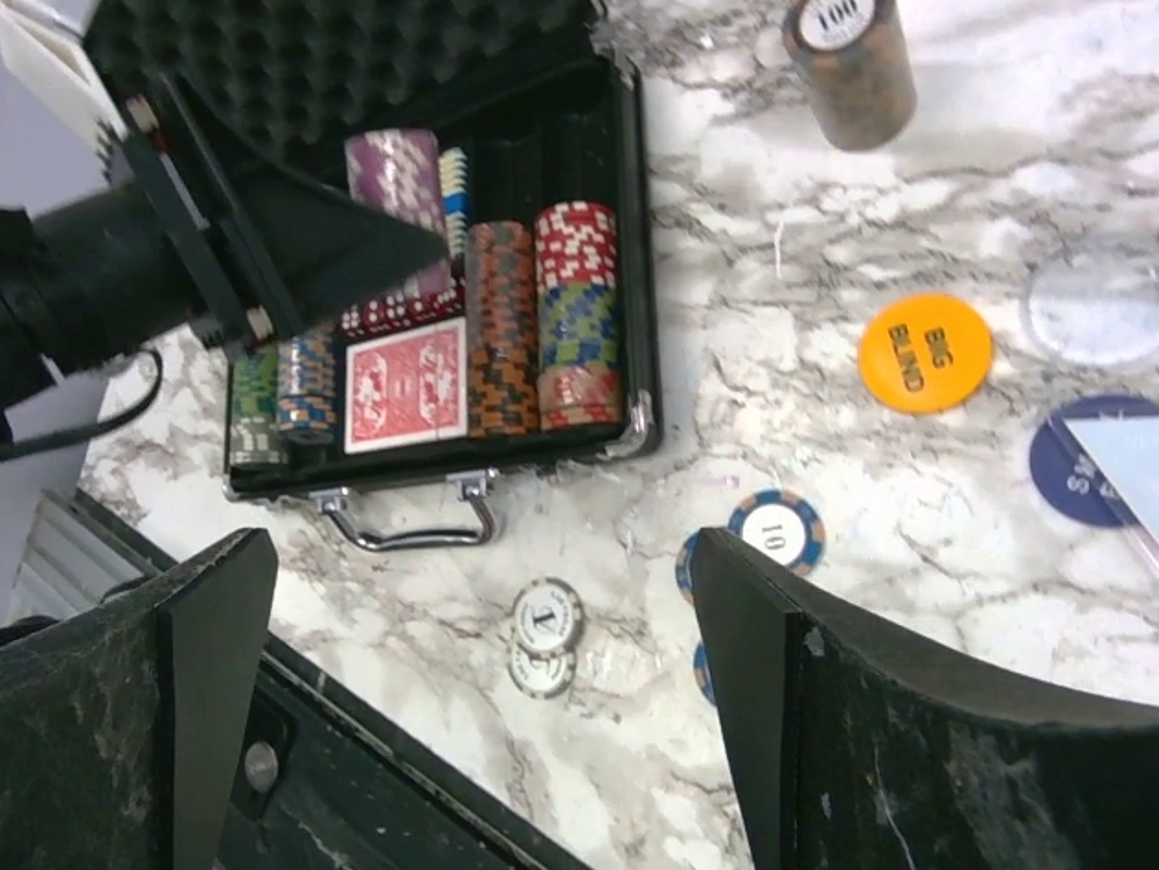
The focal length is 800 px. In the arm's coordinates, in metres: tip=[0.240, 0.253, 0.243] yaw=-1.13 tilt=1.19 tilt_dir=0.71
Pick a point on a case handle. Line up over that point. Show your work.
Case handle: pixel (442, 538)
Going straight down, the gripper lands at: (815, 593)
Error right in the picture ~ -0.194 m
Error up in the picture ~ 0.037 m
Picture right, in the arm's axes = (cos(yaw), sin(yaw)) = (cos(-1.13), sin(-1.13)) = (0.427, -0.904)
Picture up, in the arm's axes = (-sin(yaw), cos(yaw)) = (0.904, 0.427)
Move = error right * picture right + error up * picture up = -0.194 * (0.427, -0.904) + 0.037 * (0.904, 0.427) = (-0.049, 0.191) m
Target = tip + move = (0.240, 0.253) + (-0.049, 0.191) = (0.191, 0.444) m
Length of the move = sqrt((-0.049)**2 + 0.191**2) = 0.197 m
Already lined up (within 0.02 m)? 0.197 >= 0.02, so no
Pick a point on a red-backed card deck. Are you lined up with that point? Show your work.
Red-backed card deck: pixel (403, 366)
Going straight down, the gripper lands at: (815, 593)
Error right in the picture ~ -0.204 m
Error up in the picture ~ 0.133 m
Picture right, in the arm's axes = (cos(yaw), sin(yaw)) = (cos(-1.13), sin(-1.13)) = (0.427, -0.904)
Picture up, in the arm's axes = (-sin(yaw), cos(yaw)) = (0.904, 0.427)
Move = error right * picture right + error up * picture up = -0.204 * (0.427, -0.904) + 0.133 * (0.904, 0.427) = (0.033, 0.241) m
Target = tip + move = (0.240, 0.253) + (0.033, 0.241) = (0.273, 0.494) m
Length of the move = sqrt(0.033**2 + 0.241**2) = 0.243 m
Lined up (within 0.02 m)? 0.243 >= 0.02, so no
